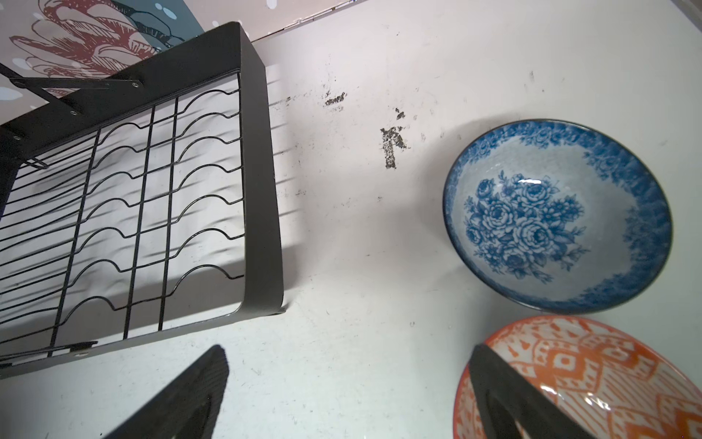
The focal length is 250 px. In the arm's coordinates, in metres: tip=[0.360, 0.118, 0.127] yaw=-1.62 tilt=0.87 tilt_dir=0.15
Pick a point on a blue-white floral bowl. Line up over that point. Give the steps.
Blue-white floral bowl: at (555, 216)
Spot straight below the gripper: (380, 338)
Gap right in the picture ≈ 0.138 m
Gap up in the picture ≈ 0.080 m
Picture right, in the arm's axes = (cos(yaw), sin(yaw)) = (cos(-1.62), sin(-1.62)) = (-0.049, -0.999)
Picture up, in the arm's axes = (-sin(yaw), cos(yaw)) = (0.999, -0.049)
Move = gap right × picture right + gap up × picture up = 0.138 × (-0.049, -0.999) + 0.080 × (0.999, -0.049) = (0.073, -0.142) m
Goal = tip + move = (0.360, 0.118) + (0.073, -0.142) = (0.433, -0.024) m
Length of the move = √(0.073² + (-0.142)²) = 0.160 m
Lined up before the move (within 0.02 m)? 0.160 ≥ 0.02, so no
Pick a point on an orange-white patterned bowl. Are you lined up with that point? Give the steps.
Orange-white patterned bowl: at (607, 373)
Spot straight below the gripper: (380, 338)
Gap right in the picture ≈ 0.134 m
Gap up in the picture ≈ -0.015 m
Picture right, in the arm's axes = (cos(yaw), sin(yaw)) = (cos(-1.62), sin(-1.62)) = (-0.049, -0.999)
Picture up, in the arm's axes = (-sin(yaw), cos(yaw)) = (0.999, -0.049)
Move = gap right × picture right + gap up × picture up = 0.134 × (-0.049, -0.999) + (-0.015) × (0.999, -0.049) = (-0.022, -0.133) m
Goal = tip + move = (0.360, 0.118) + (-0.022, -0.133) = (0.338, -0.015) m
Length of the move = √((-0.022)² + (-0.133)²) = 0.135 m
Lined up (within 0.02 m)? 0.135 ≥ 0.02, so no
